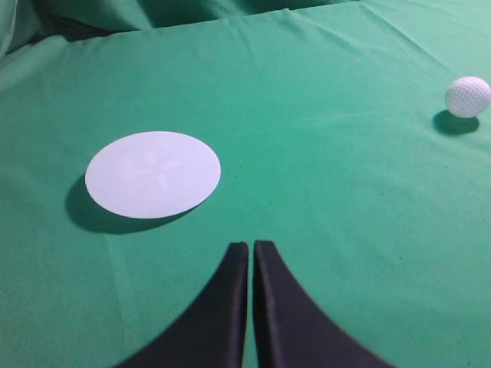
How far forward is the round white plate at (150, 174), measured from the fingertips along where the gripper points? Reply in plain English.
Answer: The round white plate is 8.4 inches ahead.
Along the approach direction, how far must the gripper still advance to reach the white dimpled ball? Reply in plain English.
Answer: That'd be 10.3 inches.
The white dimpled ball sits on which side of the fingers, left or right? Reply in plain English.
Answer: Right!
Does the round white plate appear on the right-hand side relative to the gripper?
Answer: Nope.
What vertical correction in the tool frame aligns the tool tip with the white dimpled ball? Reply in plain English.
Answer: The white dimpled ball is 0.3 inches up.
